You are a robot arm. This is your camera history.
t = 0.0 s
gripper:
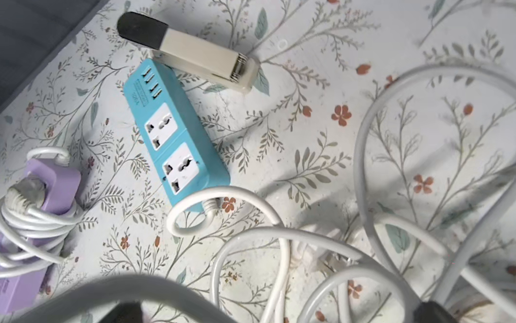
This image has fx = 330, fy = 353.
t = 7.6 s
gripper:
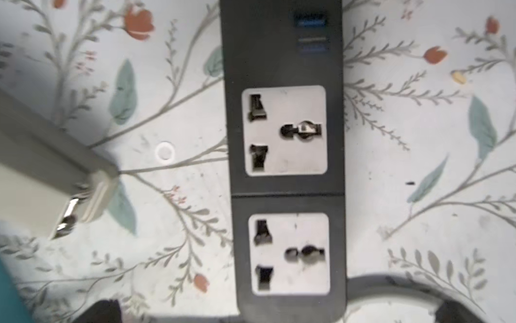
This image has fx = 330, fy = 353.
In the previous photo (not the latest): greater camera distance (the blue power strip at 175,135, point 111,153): Point 111,153
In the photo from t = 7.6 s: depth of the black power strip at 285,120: 133 mm
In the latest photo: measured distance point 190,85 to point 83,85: 57 mm
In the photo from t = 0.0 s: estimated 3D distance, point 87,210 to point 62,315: 357 mm
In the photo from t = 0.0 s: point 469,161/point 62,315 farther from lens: Point 469,161
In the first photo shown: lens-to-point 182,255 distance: 330 mm
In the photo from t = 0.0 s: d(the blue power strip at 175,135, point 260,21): 133 mm
